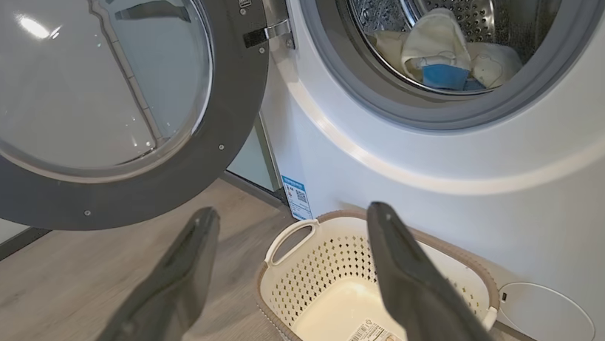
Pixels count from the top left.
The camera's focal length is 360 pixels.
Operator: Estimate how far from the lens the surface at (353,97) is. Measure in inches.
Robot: 19.4 in
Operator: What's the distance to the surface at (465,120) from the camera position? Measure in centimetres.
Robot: 39.4 cm
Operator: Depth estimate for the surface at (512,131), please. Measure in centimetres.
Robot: 36.4 cm
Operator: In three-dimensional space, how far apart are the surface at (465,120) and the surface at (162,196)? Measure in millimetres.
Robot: 401 mm
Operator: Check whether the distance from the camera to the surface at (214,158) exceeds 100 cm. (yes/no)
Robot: no
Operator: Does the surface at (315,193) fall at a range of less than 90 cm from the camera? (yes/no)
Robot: yes
